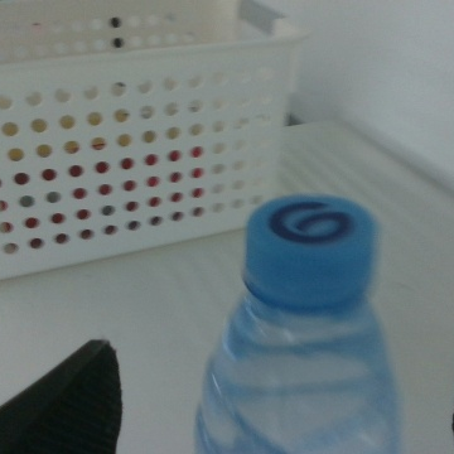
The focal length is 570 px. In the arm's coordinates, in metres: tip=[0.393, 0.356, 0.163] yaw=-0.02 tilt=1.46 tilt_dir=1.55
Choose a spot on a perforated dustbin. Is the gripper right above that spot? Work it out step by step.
Perforated dustbin: pixel (73, 139)
Where the gripper would land: below the picture
Error right in the picture ≈ -0.116 m
Error up in the picture ≈ 0.228 m
Picture right, in the arm's axes = (cos(yaw), sin(yaw)) = (cos(-0.02), sin(-0.02)) = (1.000, -0.020)
Picture up, in the arm's axes = (-sin(yaw), cos(yaw)) = (0.020, 1.000)
Move = error right * picture right + error up * picture up = -0.116 * (1.000, -0.020) + 0.228 * (0.020, 1.000) = (-0.111, 0.230) m
Goal = tip + move = (0.393, 0.356) + (-0.111, 0.230) = (0.282, 0.586) m
Length of the move = sqrt((-0.111)^2 + 0.230^2) = 0.255 m
Lined up (within 0.02 m)? 0.255 >= 0.02, so no
